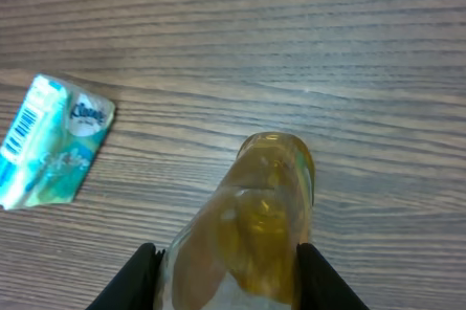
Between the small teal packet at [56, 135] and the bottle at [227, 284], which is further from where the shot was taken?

the small teal packet

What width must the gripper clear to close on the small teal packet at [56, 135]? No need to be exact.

approximately 2 inches

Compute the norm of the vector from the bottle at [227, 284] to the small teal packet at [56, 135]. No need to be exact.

approximately 6 inches

